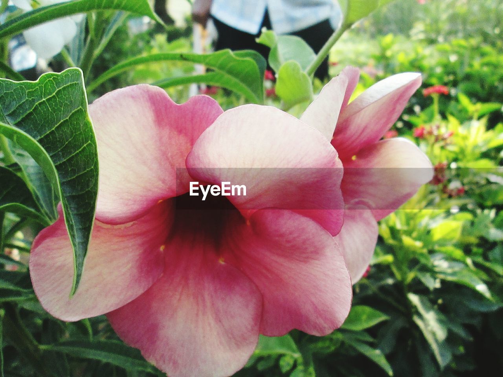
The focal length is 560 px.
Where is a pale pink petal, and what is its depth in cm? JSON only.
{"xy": [271, 163], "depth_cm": 12.5}
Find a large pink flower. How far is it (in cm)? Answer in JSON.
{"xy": [368, 156], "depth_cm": 16.5}
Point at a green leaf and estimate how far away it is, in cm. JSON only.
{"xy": [220, 61], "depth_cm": 19.2}
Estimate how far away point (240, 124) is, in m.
0.123
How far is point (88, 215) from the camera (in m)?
0.114
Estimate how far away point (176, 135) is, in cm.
13.0
